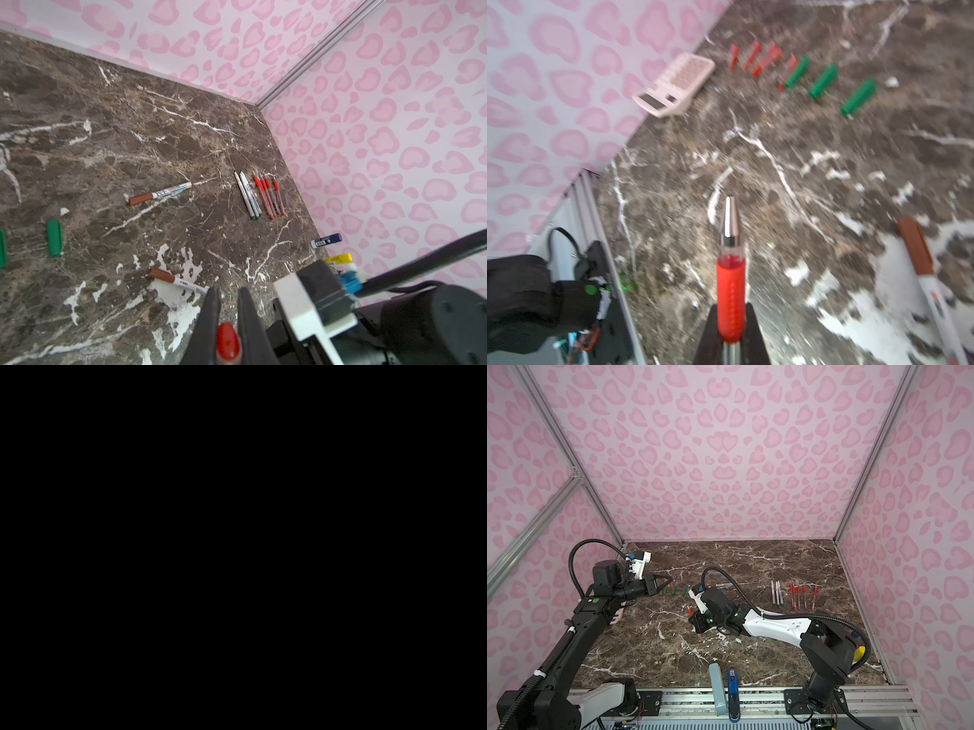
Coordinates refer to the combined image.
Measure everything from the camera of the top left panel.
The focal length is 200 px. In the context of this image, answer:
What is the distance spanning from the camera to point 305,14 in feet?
2.015

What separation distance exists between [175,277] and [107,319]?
10.7 cm

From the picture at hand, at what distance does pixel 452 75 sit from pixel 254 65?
1.829ft

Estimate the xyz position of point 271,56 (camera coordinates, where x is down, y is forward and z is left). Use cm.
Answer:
(-39.7, 69.6, -8.9)

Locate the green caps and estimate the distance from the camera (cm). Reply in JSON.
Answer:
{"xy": [54, 233], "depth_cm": 23.2}

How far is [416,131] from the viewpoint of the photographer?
2.220ft

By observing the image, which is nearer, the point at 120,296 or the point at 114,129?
the point at 120,296

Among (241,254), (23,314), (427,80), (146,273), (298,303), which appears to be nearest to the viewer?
(298,303)

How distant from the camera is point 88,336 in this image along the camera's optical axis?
22.6 cm

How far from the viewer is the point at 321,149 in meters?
0.828

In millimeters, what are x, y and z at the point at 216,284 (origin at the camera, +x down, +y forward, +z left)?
(180, 383, 53)

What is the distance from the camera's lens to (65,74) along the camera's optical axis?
32.8 centimetres

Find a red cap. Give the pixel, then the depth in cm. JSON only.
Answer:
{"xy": [227, 345], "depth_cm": 6.9}

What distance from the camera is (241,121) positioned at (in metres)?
0.722

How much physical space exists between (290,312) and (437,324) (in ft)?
0.352

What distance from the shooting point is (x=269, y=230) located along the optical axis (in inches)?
22.94

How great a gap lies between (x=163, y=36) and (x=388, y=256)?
931 millimetres

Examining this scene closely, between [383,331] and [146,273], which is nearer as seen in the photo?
[383,331]

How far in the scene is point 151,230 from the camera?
13.13 inches
